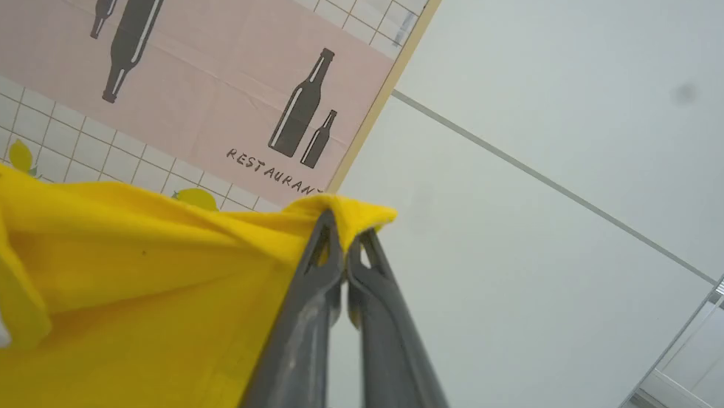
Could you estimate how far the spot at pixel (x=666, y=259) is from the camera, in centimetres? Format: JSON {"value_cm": 109.4}
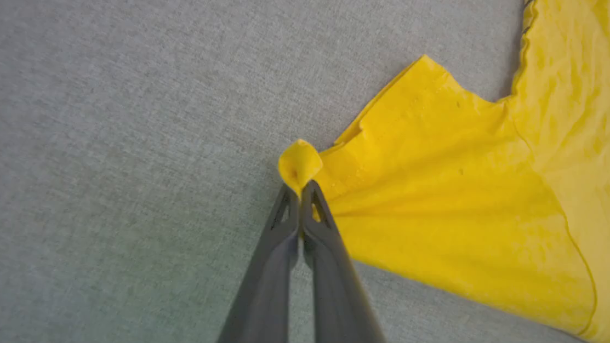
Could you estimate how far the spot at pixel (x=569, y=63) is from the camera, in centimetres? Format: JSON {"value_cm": 19.5}
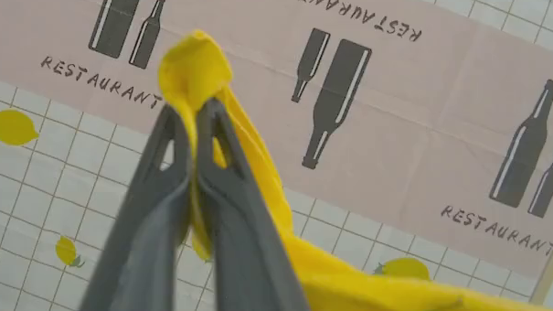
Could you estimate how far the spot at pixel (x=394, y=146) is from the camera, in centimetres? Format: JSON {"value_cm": 67.8}
